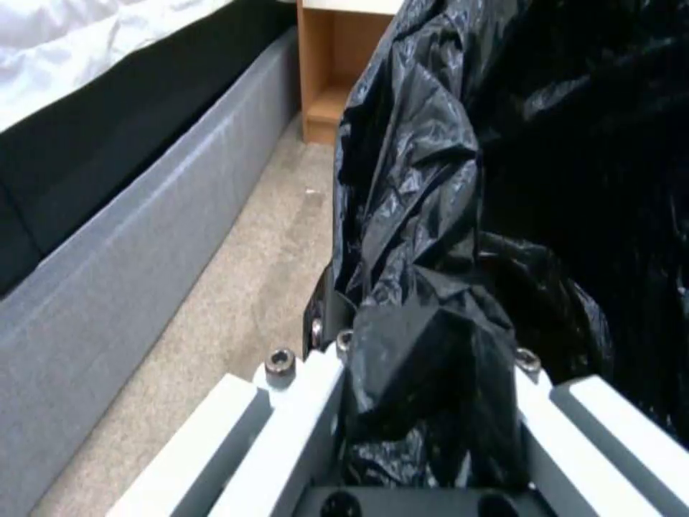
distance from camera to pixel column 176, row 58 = 57.8 cm
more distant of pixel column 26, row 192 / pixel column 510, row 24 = Pixel column 26, row 192
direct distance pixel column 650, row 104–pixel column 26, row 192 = 53.6 cm
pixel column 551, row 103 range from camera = 16.5 cm
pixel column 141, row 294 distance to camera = 52.4 cm
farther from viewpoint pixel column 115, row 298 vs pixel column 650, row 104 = Pixel column 115, row 298
